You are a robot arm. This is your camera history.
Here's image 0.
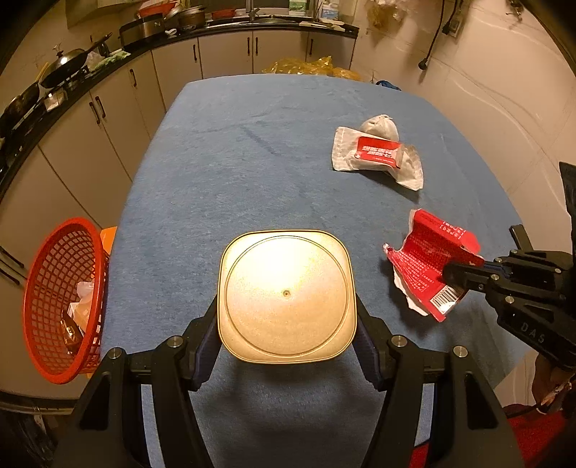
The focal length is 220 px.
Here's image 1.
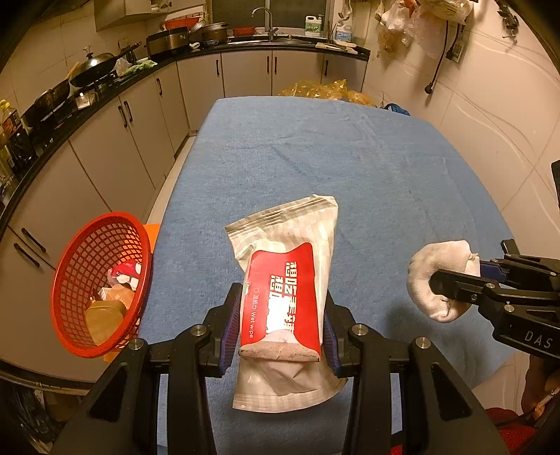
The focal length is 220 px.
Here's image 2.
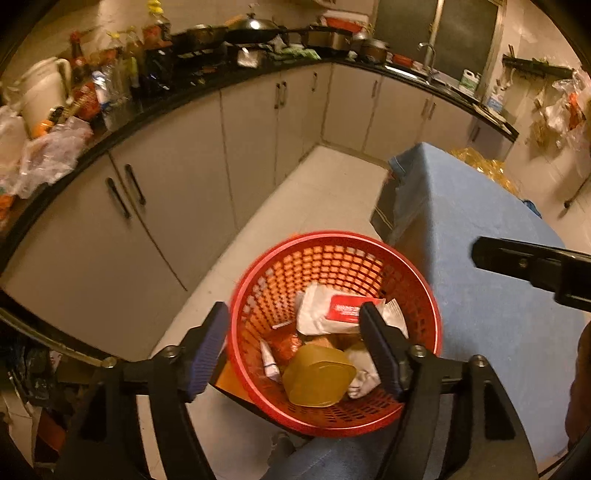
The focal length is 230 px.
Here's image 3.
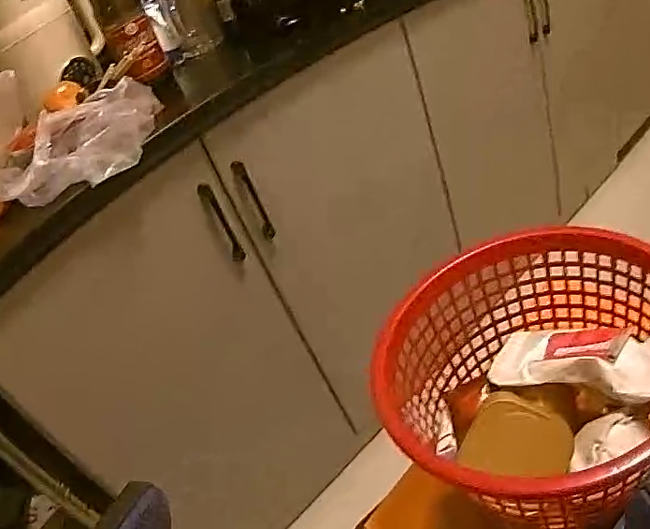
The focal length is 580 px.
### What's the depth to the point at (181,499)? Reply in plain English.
The point at (181,499) is at a depth of 85.3 cm.

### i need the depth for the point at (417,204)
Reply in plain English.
The distance from the camera to the point at (417,204) is 102.3 cm.

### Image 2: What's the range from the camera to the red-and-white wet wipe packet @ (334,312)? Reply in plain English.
The estimated depth of the red-and-white wet wipe packet @ (334,312) from the camera is 23.8 cm.

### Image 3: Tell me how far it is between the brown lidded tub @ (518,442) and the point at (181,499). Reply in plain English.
A string stretched from the brown lidded tub @ (518,442) to the point at (181,499) would measure 70.2 cm.

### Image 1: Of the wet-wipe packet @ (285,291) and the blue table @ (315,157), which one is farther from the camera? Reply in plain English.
As for the blue table @ (315,157) and the wet-wipe packet @ (285,291), the farther away is the blue table.

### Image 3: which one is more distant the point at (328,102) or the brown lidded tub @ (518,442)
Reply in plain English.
Seen from the camera, of the point at (328,102) and the brown lidded tub @ (518,442) the further one is the point at (328,102).

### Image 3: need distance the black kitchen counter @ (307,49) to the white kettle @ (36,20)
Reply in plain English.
The distance separating the black kitchen counter @ (307,49) and the white kettle @ (36,20) is roughly 41.5 cm.

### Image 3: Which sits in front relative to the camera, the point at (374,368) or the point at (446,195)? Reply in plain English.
From the camera's viewpoint, the closer of the point at (374,368) and the point at (446,195) is the point at (374,368).

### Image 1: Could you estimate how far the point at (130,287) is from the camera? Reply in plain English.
The camera sees the point at (130,287) at a depth of 26.3 cm.

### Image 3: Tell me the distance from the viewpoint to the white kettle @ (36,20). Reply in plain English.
From where the picture was taken, the white kettle @ (36,20) is about 73.0 cm away.

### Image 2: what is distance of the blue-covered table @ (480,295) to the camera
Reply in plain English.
The camera's distance to the blue-covered table @ (480,295) comes out to 22.3 cm.

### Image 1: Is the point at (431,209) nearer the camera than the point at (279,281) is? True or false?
False

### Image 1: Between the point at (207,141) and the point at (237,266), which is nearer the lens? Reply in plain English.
Comparing how far the point at (237,266) and the point at (207,141) are from the camera, the nearer is the point at (237,266).

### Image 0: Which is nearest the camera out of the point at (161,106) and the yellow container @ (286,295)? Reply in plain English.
Comparing the point at (161,106) with the yellow container @ (286,295), the nearer to the camera is the yellow container @ (286,295).

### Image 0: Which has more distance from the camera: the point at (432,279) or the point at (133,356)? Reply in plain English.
Of the point at (133,356) and the point at (432,279), the camera is farther from the point at (432,279).

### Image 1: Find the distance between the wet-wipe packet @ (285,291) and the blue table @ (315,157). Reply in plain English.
Measured point to point, the wet-wipe packet @ (285,291) and the blue table @ (315,157) are 29.2 cm apart.

